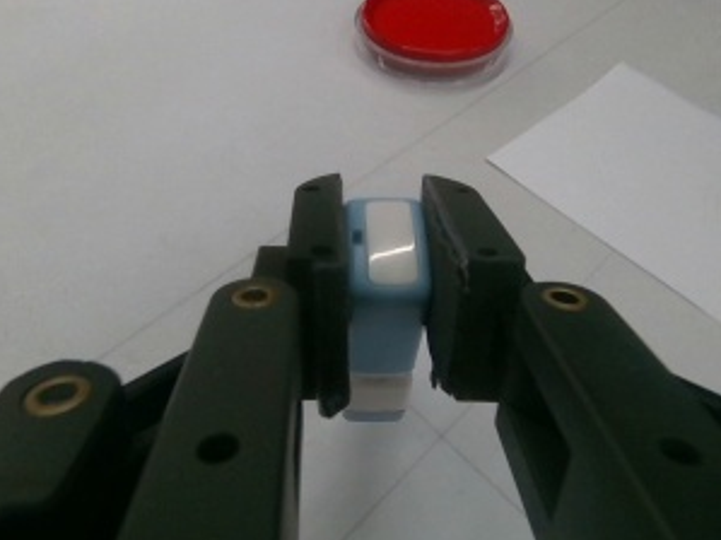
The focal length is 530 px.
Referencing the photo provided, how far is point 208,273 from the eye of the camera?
0.606 ft

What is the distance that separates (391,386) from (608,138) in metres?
0.180

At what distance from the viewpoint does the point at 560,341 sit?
69mm

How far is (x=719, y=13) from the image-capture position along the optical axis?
0.995 feet

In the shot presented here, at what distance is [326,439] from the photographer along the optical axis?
15.2cm

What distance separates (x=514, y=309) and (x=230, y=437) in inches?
2.01

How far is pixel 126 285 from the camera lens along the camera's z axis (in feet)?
0.591

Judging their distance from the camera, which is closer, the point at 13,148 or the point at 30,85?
the point at 13,148

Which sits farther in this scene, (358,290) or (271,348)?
(358,290)

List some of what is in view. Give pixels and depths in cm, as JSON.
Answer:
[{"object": "sheet", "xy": [702, 222], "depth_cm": 20.8}, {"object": "dish", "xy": [432, 25], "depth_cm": 26.5}]

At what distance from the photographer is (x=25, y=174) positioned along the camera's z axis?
0.689 feet

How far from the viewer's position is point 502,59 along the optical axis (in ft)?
0.883

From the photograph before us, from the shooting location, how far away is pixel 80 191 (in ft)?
0.675

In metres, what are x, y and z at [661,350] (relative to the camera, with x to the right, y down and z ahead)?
(0.099, 0.027, 0.174)

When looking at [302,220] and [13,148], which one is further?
[13,148]

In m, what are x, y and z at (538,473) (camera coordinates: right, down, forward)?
(0.025, 0.029, 0.074)

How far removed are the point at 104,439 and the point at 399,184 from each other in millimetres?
172

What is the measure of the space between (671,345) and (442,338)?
123 millimetres
